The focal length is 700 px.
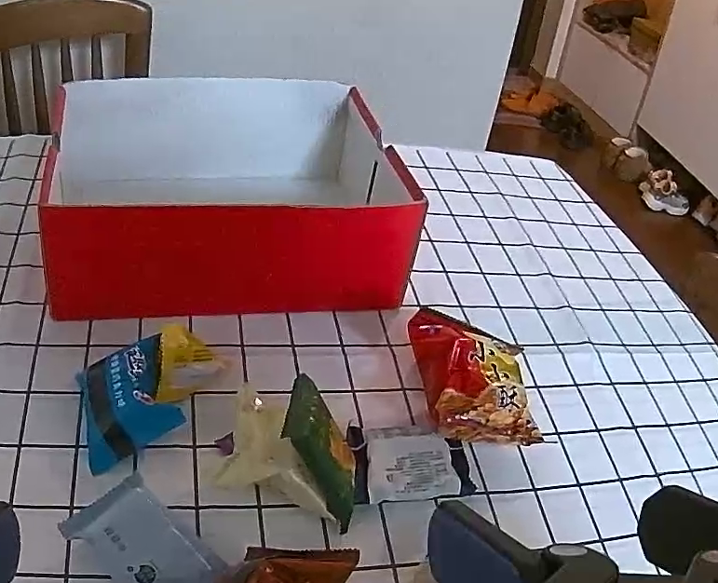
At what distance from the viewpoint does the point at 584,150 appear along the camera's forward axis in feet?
9.338

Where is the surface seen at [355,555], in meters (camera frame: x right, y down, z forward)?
(0.001, 0.128, 0.323)

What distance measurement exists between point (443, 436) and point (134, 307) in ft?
0.803

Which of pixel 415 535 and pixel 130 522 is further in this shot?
pixel 415 535

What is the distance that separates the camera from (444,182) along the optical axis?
766mm

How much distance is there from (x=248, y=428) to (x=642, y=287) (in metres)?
0.474

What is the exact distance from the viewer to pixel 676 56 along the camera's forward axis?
2.453 metres

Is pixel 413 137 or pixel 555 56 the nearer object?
pixel 413 137

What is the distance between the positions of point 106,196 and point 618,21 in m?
2.950

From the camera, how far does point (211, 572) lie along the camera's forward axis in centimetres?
35.7

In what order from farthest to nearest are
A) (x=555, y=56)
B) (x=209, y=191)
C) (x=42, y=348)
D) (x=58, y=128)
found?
1. (x=555, y=56)
2. (x=209, y=191)
3. (x=58, y=128)
4. (x=42, y=348)

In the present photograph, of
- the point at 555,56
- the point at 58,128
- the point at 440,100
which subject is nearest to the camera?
the point at 58,128

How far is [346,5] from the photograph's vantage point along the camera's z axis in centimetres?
134.1

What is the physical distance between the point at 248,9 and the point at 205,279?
38.22 inches

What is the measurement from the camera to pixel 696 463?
512 mm

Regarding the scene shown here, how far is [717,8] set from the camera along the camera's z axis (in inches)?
86.67

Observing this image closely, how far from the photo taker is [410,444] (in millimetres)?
447

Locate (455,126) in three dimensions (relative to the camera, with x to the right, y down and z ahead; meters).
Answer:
(0.236, -0.388, 1.609)

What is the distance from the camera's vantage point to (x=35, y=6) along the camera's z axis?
3.229 feet

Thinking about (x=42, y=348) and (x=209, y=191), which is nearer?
(x=42, y=348)

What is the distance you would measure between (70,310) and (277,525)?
0.749 ft

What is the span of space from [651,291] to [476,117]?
3.298ft

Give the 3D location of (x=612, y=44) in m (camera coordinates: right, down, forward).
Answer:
(1.157, -1.091, 2.822)
